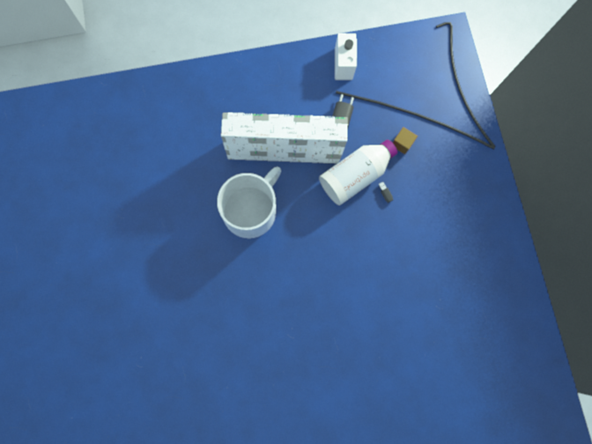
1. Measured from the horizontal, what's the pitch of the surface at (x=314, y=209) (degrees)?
0°
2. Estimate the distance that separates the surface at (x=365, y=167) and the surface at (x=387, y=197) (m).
0.07 m
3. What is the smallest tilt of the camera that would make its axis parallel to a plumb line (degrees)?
11°
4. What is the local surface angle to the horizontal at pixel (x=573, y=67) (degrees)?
90°
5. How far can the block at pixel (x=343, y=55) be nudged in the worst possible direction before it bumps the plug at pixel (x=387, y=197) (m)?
0.20 m
